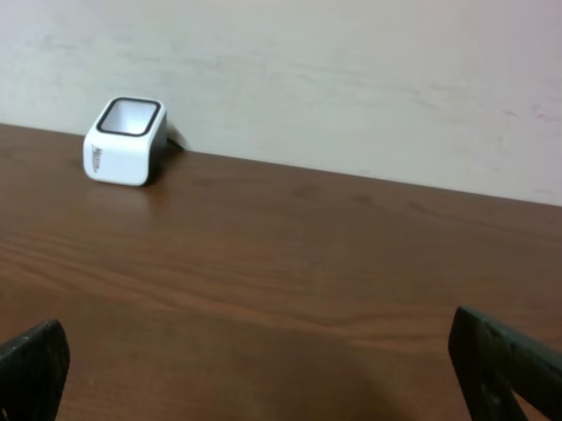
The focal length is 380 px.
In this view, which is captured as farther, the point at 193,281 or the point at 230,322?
the point at 193,281

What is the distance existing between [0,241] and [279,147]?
0.386 m

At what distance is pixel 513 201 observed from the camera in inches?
23.35

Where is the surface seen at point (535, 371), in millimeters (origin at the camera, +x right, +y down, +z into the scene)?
(48, 30, 75)

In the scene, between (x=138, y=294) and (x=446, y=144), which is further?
(x=446, y=144)

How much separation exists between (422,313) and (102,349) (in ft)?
0.890

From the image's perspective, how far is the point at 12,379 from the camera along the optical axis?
0.221 ft

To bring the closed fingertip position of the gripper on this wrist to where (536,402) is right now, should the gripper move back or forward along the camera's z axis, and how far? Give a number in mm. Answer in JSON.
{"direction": "back", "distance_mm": 20}

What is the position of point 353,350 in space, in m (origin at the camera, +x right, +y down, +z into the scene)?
(0.056, 0.110, 0.305)

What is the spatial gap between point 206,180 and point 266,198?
0.297 feet

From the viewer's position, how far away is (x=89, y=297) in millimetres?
313

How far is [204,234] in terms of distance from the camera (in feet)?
1.360

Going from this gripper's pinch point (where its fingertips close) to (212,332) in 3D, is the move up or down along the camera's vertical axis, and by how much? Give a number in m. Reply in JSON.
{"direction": "down", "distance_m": 0.063}

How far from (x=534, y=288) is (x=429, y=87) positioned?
11.23 inches

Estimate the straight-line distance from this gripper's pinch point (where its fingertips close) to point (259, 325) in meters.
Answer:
0.227

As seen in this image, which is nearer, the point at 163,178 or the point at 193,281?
the point at 193,281

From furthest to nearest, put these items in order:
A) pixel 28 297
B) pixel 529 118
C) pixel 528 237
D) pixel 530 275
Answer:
1. pixel 529 118
2. pixel 528 237
3. pixel 530 275
4. pixel 28 297

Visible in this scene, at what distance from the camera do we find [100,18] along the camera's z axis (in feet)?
1.719

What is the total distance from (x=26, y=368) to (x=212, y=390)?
20.7 cm

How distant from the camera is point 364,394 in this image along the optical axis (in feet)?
0.894

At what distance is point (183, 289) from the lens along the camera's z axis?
1.104 ft

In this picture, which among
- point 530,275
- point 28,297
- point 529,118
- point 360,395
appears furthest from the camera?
point 529,118

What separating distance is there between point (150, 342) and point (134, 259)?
0.106 meters

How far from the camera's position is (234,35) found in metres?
0.520

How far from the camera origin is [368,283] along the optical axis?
0.378 meters

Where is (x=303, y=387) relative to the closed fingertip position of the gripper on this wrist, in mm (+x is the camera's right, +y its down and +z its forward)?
(24, 91, 175)

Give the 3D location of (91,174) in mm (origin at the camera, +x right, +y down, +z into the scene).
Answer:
(-247, -47, 476)
